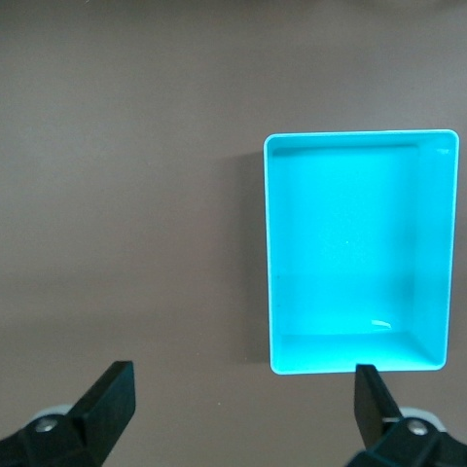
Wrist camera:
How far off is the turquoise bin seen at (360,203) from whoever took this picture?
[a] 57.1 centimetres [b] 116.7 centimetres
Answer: a
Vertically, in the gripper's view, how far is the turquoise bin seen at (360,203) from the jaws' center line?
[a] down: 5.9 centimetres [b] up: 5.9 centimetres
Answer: b
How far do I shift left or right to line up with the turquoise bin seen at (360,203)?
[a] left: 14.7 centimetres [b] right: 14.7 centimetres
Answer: b
